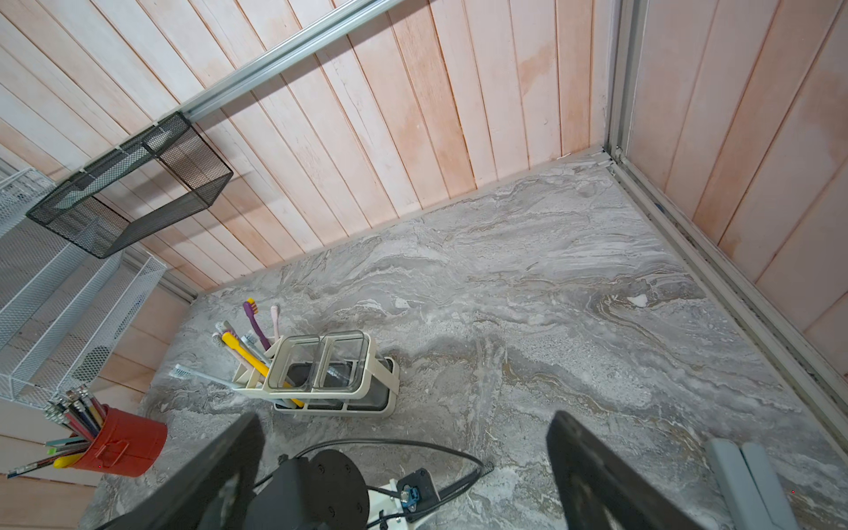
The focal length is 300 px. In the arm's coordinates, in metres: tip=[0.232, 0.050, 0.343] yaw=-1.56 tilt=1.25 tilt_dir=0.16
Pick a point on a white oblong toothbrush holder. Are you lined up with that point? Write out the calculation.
White oblong toothbrush holder: pixel (384, 385)
Going straight down, the gripper lands at: (535, 523)
Gap right in the picture ≈ -0.169 m
Gap up in the picture ≈ 0.147 m
Picture right, in the arm's axes = (cos(yaw), sin(yaw)) = (cos(-1.56), sin(-1.56)) = (0.011, -1.000)
Picture up, in the arm's axes = (-sin(yaw), cos(yaw)) = (1.000, 0.011)
Move = gap right * picture right + gap up * picture up = -0.169 * (0.011, -1.000) + 0.147 * (1.000, 0.011) = (0.145, 0.171) m
Goal = tip + move = (0.232, 0.050) + (0.145, 0.171) = (0.377, 0.221) m
Length of the move = sqrt(0.145^2 + 0.171^2) = 0.224 m
Lined up (within 0.02 m)? 0.224 >= 0.02, so no
